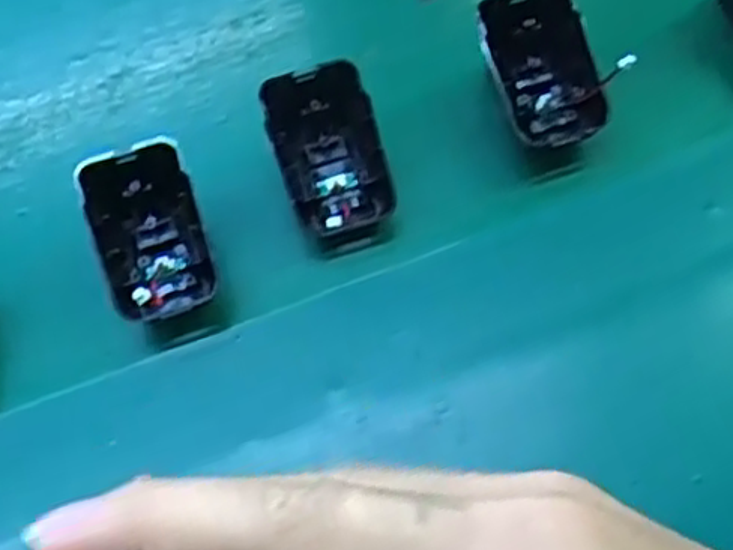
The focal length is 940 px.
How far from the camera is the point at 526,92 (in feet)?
1.399

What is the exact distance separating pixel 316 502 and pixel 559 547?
43 mm

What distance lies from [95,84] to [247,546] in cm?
34.5

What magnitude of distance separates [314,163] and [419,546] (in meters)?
0.277

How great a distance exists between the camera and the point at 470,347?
1.230ft

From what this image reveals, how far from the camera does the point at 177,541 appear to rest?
6.73 inches

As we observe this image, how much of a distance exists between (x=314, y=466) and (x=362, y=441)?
21mm

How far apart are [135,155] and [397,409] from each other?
149mm

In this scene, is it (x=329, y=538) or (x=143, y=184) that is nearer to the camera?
(x=329, y=538)

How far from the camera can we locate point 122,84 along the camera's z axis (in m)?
0.463

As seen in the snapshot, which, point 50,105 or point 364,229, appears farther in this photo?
point 50,105

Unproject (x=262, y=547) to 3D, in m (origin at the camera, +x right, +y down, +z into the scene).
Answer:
(-0.019, 0.049, 0.167)

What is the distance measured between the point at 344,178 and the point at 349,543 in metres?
0.257

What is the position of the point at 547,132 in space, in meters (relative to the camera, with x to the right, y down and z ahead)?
(0.079, -0.062, 0.412)

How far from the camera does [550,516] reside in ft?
0.515

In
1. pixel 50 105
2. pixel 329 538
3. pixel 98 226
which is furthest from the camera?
pixel 50 105

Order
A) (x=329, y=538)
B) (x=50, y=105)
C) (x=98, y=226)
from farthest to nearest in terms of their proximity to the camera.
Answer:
(x=50, y=105) → (x=98, y=226) → (x=329, y=538)

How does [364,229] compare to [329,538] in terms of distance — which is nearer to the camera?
[329,538]

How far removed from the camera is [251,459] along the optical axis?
35.9 cm

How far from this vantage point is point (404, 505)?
0.166 meters

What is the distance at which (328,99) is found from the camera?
40.5cm

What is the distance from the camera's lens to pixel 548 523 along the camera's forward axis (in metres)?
0.156

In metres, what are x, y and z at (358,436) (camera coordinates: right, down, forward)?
(-0.003, 0.062, 0.360)
